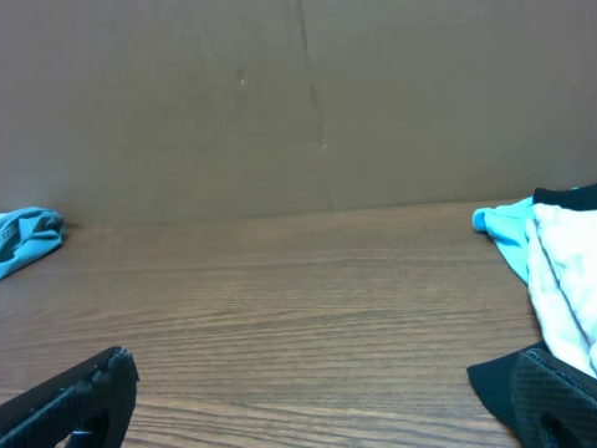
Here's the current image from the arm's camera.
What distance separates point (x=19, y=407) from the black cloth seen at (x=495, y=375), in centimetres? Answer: ~31.6cm
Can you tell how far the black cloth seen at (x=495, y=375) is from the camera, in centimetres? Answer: ~29.9cm
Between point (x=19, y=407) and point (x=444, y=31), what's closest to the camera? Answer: point (x=19, y=407)
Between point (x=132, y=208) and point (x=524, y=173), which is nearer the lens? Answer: point (x=524, y=173)
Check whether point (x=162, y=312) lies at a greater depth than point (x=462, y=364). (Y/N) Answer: Y
